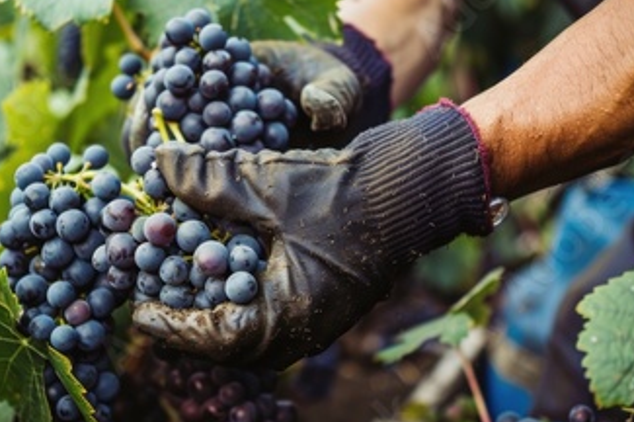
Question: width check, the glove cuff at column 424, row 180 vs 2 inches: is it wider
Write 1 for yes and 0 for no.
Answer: 1

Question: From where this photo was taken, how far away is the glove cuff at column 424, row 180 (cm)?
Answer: About 67.6 centimetres.

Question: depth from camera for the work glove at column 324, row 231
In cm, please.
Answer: About 66.3 centimetres.

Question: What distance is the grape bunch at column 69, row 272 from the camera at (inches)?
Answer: About 26.8 inches.

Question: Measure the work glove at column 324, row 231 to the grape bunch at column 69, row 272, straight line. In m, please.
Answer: About 0.127 metres.

